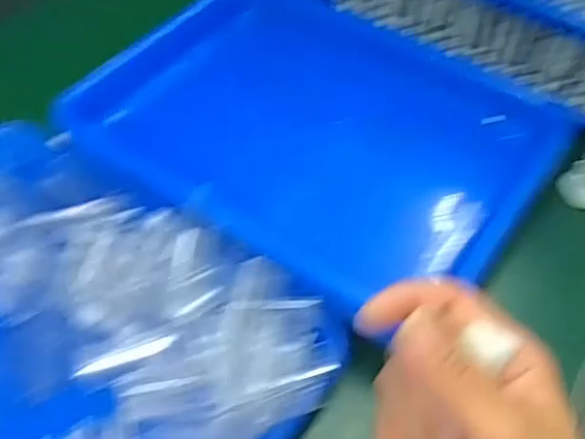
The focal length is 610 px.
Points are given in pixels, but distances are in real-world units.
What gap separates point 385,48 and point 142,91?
8.54 inches

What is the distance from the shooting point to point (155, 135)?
1.545ft

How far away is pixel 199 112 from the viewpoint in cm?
49.0

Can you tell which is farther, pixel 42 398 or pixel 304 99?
pixel 304 99

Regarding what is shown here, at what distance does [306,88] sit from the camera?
0.519 meters

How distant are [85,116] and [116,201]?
9.3 cm

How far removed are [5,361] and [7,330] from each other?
0.78 inches

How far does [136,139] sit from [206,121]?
0.192 ft

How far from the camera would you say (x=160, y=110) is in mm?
482

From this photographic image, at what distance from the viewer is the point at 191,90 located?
0.496 metres

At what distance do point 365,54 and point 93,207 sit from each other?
0.898ft

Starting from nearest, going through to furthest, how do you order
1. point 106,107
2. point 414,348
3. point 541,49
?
point 414,348 < point 106,107 < point 541,49

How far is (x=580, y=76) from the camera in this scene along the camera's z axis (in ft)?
1.731

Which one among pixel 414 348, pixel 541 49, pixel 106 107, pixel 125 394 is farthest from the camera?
pixel 541 49

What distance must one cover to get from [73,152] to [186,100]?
0.097 metres

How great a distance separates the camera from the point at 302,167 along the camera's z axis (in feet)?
1.607

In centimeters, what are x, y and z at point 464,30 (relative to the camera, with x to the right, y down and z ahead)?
(15.6, -17.1, 56.4)

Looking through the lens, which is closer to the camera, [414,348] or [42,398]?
[414,348]

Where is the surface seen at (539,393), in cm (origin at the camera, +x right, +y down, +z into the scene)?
(9.4, 6.6, 23.0)

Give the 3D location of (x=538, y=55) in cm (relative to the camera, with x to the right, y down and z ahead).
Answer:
(21.2, -14.1, 53.7)

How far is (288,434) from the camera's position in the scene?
0.341m

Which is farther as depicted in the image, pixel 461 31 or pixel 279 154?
pixel 461 31

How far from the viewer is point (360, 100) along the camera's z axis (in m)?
0.519
